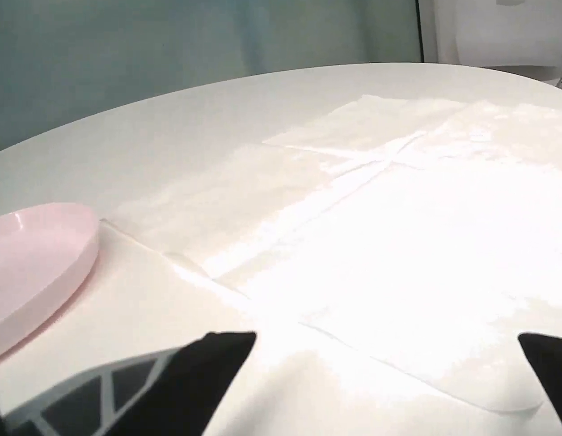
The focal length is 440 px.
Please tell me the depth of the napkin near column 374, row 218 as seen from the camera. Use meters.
0.252

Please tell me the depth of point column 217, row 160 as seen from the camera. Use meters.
0.421

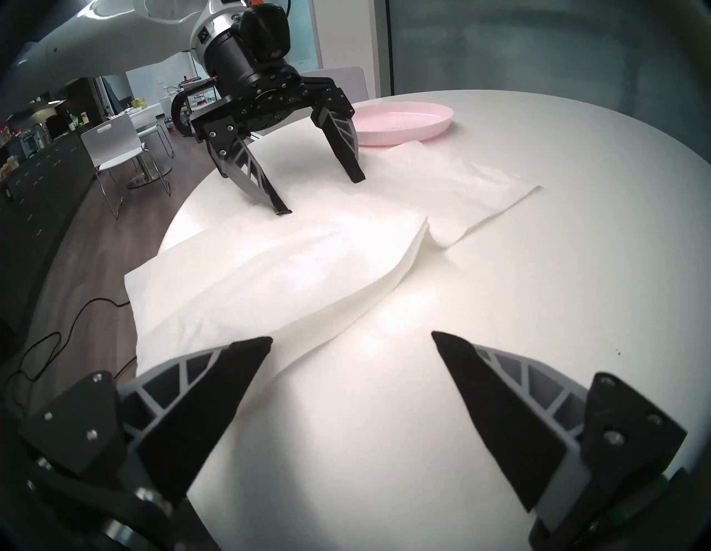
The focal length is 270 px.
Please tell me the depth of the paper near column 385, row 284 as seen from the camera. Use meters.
0.149

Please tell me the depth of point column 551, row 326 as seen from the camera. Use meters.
0.119

